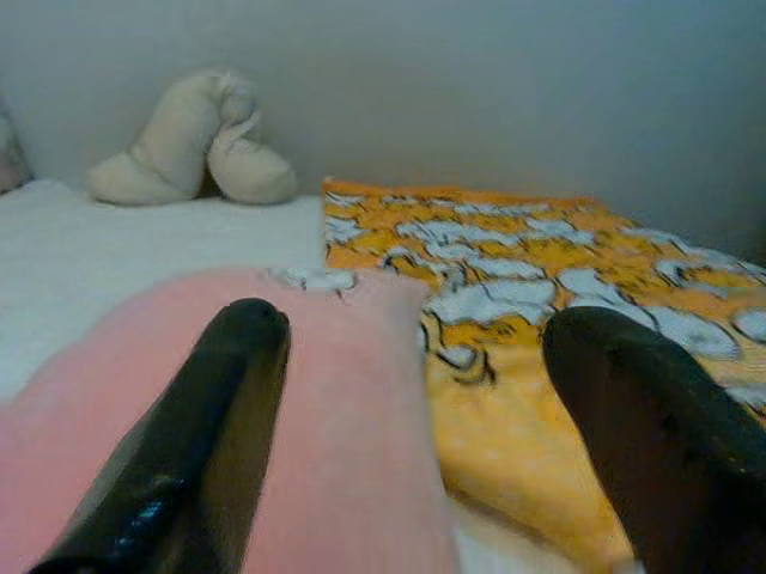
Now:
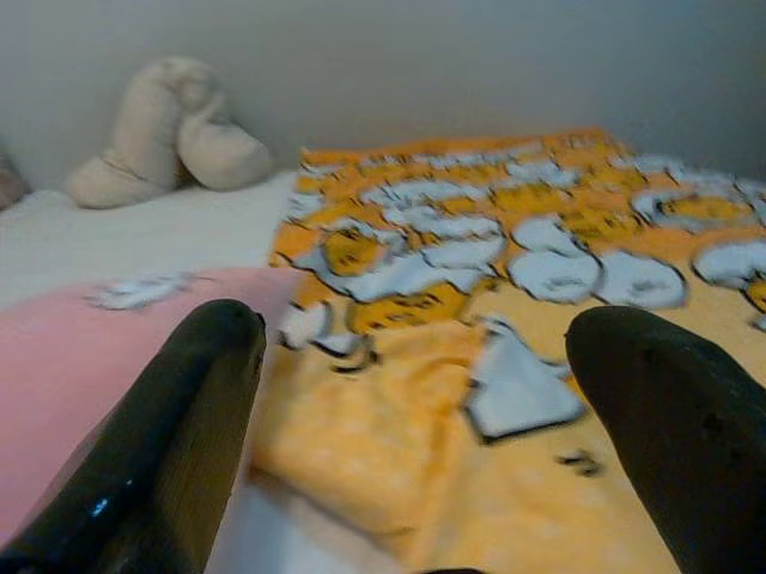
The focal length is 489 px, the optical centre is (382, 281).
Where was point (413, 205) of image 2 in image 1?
[450, 243]
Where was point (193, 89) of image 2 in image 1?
[234, 103]
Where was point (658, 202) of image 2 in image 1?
[678, 269]
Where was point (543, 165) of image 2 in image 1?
[560, 224]
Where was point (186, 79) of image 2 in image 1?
[230, 93]
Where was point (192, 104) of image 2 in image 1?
[231, 118]
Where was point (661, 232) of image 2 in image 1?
[692, 294]
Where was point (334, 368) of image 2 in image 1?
[455, 379]
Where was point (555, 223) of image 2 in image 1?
[595, 275]
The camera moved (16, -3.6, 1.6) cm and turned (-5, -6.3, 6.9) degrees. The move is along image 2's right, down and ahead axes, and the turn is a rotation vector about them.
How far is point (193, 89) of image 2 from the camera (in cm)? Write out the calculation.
In image 1: (234, 103)
Lens distortion: small
Without the rotation = (234, 103) rotated by (5, 6.3, -6.9) degrees = (264, 75)
Disparity in x = 264 - 193 = 71 px
Pixels from centre = 264 - 382 = -118 px
Depth = (focal length * move right - pixels from centre * move ahead) / disparity = (489 * 16 - (-118) * 1.6) / 71 = (7824 - (-188.8)) / 71 = 8012.8 / 71 = 112.9 cm
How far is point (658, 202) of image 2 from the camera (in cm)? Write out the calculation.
In image 1: (678, 269)
Lens distortion: small
Without the rotation = (678, 269) rotated by (5, 6.3, -6.9) degrees = (754, 181)
Disparity in x = 754 - 658 = 96 px
Pixels from centre = 754 - 382 = 372 px
Depth = (focal length * move right - pixels from centre * move ahead) / disparity = (489 * 16 - 372 * 1.6) / 96 = (7824 - 595.2) / 96 = 7228.8 / 96 = 75.3 cm
